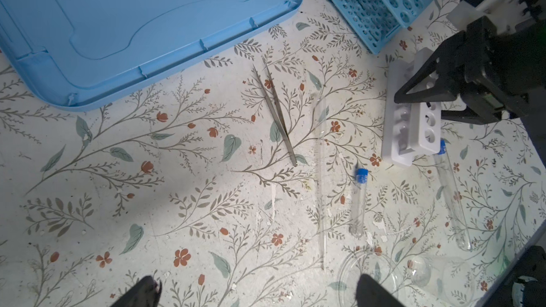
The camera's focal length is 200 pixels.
the tweezers @ 276,110 lateral position vs fingertips: right 3.0 cm
hand-cam up/down offset from the tool axis to the tweezers @ 276,110: up 3.4 cm
the smooth blue plastic cap @ 363,172 sideways correction: right 14.5 cm
fingertips → the blue lid @ 88,45: 26.6 cm
forward distance from the jaw tips along the gripper's pointing direction to the tweezers @ 276,110: 20.5 cm
